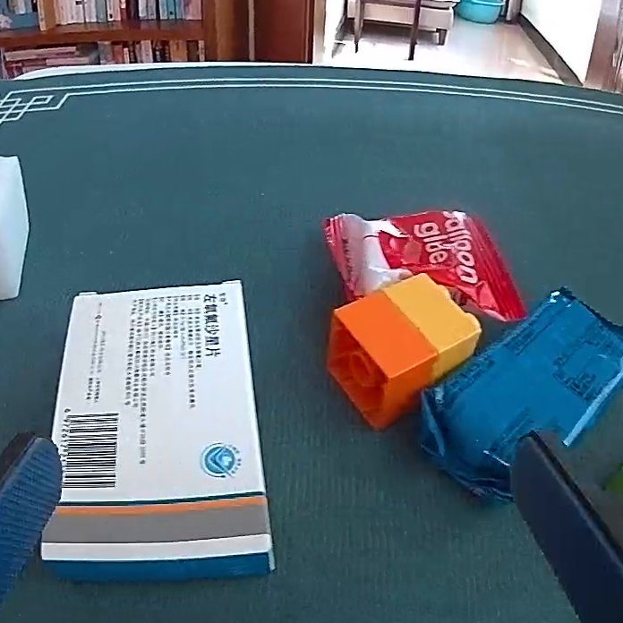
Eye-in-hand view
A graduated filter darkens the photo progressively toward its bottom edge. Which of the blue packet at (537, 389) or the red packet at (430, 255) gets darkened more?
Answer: the blue packet
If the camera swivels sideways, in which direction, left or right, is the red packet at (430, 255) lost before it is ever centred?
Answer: left
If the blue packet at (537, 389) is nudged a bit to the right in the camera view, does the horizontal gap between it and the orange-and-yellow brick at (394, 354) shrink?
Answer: no
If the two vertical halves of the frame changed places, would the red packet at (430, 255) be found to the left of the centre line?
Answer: yes
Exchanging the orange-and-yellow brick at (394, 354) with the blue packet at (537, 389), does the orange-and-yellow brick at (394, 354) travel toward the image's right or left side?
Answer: right
